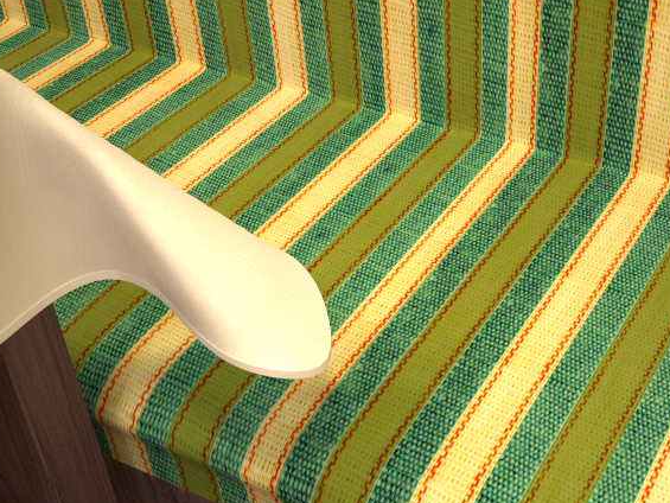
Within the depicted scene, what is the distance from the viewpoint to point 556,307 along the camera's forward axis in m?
1.17

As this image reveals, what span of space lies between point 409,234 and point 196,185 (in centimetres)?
31

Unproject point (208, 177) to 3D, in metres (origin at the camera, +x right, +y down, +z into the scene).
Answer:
(-0.17, -0.10, 1.45)

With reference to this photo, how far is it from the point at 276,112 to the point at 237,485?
0.66 metres

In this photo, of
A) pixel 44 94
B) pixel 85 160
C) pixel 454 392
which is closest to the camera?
pixel 85 160

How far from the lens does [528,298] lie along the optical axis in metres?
1.19

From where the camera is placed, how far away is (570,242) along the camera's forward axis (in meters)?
1.27

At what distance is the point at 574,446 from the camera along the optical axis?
1.00 m

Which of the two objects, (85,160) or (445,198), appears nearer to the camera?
(85,160)

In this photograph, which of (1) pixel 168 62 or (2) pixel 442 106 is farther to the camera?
(1) pixel 168 62

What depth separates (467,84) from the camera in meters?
1.45

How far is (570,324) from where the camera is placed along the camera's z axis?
3.77 feet

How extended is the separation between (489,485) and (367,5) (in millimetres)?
751

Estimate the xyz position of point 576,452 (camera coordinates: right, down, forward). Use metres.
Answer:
(0.23, 0.20, 1.00)

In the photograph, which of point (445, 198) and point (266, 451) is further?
point (445, 198)

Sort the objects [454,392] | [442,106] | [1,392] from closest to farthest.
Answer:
[1,392], [454,392], [442,106]

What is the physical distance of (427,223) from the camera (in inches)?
52.1

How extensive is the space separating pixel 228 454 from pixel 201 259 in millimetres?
262

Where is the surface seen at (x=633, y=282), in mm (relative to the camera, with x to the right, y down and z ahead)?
(347, 36, 1196)

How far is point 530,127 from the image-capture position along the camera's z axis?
1.43m

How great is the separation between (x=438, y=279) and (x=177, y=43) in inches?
27.8

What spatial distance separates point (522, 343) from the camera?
3.71 ft

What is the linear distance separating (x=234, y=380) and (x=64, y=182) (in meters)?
0.31
